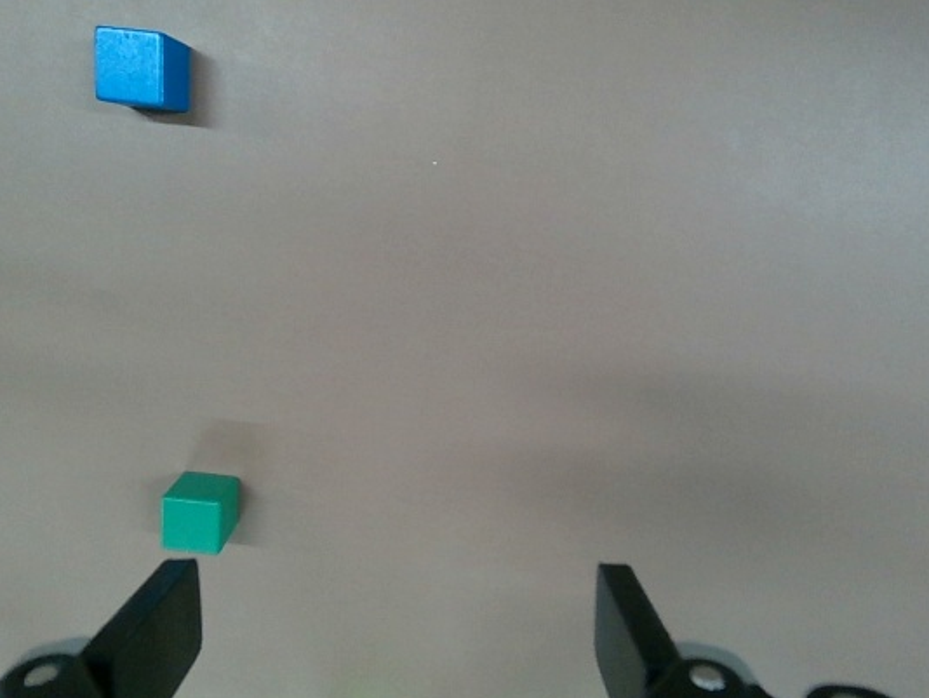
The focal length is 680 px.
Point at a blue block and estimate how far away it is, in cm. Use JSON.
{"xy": [141, 67], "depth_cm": 46.4}
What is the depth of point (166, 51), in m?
0.469
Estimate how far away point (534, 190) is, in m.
0.540
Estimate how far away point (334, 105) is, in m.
0.524
